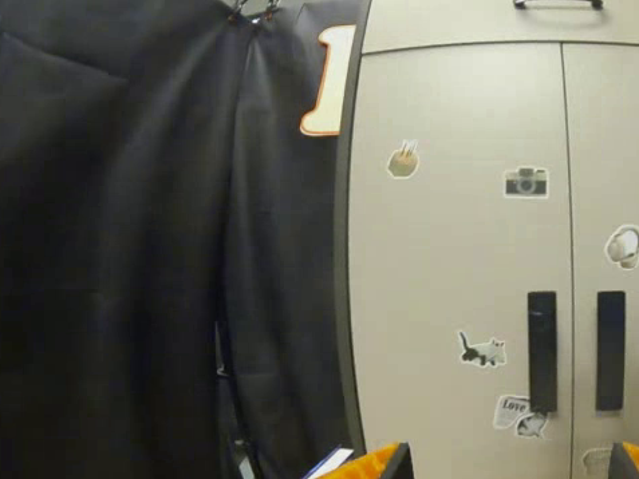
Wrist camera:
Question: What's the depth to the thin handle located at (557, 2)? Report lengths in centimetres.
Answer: Somewhere near 39.8 cm.

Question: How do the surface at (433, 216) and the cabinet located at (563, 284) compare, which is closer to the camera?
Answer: The cabinet located at (563, 284) is closer to the camera.

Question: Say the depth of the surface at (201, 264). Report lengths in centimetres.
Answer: The surface at (201, 264) sits about 89.0 cm away.

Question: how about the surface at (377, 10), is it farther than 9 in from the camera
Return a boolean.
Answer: True

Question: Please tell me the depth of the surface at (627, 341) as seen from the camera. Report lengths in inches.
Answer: It's 13.0 in away.

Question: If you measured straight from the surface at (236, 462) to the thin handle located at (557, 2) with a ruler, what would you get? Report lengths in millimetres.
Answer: Somewhere around 1205 mm.

